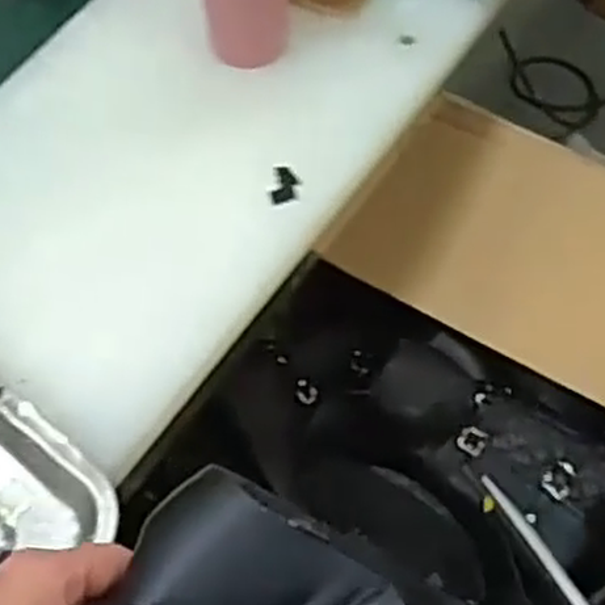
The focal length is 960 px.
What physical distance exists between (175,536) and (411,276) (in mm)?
464

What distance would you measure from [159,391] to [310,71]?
251 millimetres

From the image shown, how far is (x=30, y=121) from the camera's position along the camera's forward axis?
647mm

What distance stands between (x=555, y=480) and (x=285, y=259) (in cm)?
28.8

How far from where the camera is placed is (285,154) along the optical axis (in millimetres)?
626

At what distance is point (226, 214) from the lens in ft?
2.007

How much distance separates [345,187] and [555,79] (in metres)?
1.075

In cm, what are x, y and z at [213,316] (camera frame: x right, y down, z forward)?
(-5.4, 0.9, 58.0)

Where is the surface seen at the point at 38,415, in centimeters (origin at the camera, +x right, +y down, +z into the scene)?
(-14.4, 6.1, 52.3)

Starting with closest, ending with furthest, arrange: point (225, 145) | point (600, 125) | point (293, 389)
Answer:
point (225, 145) → point (293, 389) → point (600, 125)

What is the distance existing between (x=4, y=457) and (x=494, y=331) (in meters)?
0.404

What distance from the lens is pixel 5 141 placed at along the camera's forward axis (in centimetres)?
63.7

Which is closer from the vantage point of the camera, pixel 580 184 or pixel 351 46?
pixel 351 46

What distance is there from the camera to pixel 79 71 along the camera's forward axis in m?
0.661

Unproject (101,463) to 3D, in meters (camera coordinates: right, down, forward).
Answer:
(-0.108, 0.087, 0.516)

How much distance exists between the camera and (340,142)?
62.9 centimetres

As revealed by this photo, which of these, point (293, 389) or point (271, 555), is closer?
point (271, 555)

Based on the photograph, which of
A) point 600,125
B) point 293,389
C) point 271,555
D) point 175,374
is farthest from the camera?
point 600,125

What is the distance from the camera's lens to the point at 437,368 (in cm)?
73.6

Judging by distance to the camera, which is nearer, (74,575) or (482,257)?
(74,575)

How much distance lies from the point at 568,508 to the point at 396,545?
13.1 cm

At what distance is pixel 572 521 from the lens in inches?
28.28

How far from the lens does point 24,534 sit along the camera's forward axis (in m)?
0.510
